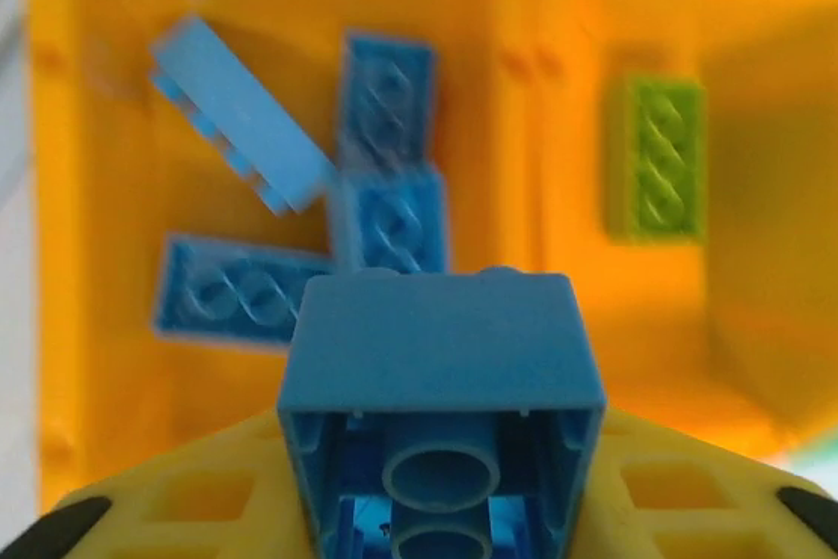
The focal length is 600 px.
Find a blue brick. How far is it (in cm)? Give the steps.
Pixel: (443, 402)
Opposite edges: (281, 420), (600, 420)
Apparent size = 600 - 281 = 319 px
Actual size ≈ 3.2 cm
Depth = focal length × actual size / apparent size = 600 × 3.2 / 319 = 6.0 cm
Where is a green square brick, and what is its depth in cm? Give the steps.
Pixel: (654, 112)
Opposite edges: (656, 77), (656, 240)
Apparent size = 240 - 77 = 163 px
Actual size ≈ 6.2 cm
Depth = focal length × actual size / apparent size = 600 × 6.2 / 163 = 22.8 cm
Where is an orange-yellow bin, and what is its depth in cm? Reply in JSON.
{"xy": [749, 339], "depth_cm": 23.0}
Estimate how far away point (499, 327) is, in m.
0.068
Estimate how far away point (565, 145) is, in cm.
23.8
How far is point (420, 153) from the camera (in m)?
0.204
